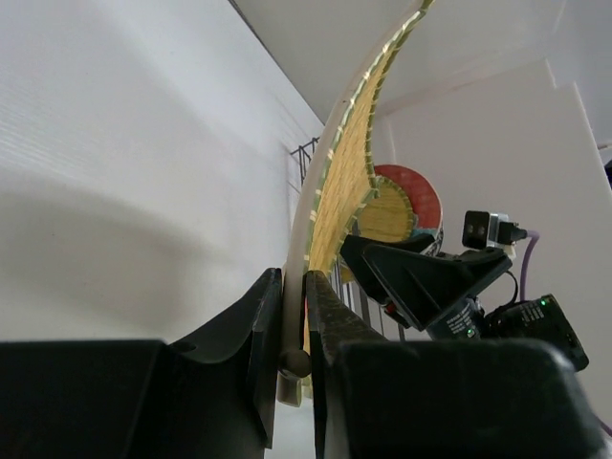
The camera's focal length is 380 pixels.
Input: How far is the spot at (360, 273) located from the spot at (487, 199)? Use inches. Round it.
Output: 23in
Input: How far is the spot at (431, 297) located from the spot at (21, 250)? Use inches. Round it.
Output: 11in
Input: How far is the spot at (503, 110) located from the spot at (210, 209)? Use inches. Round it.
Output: 29in
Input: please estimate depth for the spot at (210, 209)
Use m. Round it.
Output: 0.41m
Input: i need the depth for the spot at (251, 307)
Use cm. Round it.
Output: 10cm
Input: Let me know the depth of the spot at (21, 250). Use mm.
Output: 218mm
